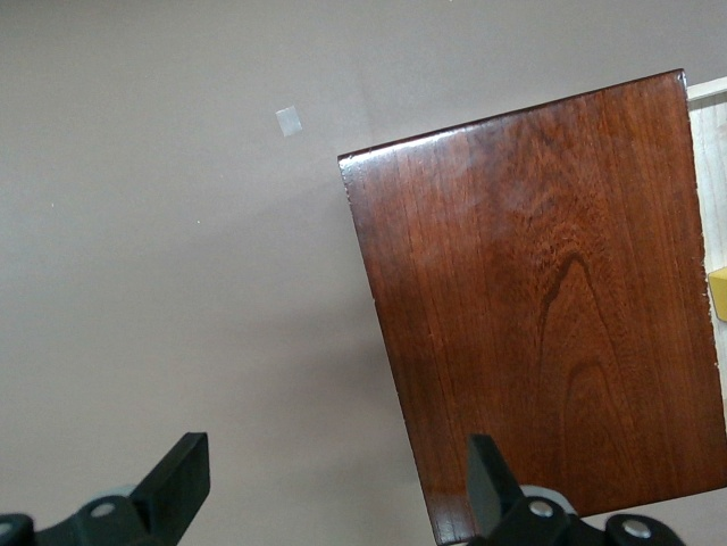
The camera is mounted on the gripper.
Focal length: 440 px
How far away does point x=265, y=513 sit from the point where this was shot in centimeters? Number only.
61.5
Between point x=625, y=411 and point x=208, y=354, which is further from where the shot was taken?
point x=208, y=354
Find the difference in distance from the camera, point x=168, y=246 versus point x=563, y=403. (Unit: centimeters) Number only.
19.5
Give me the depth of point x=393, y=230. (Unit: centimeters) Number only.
33.5
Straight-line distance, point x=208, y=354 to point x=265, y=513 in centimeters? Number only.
24.3
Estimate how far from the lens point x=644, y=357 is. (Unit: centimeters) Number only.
34.8
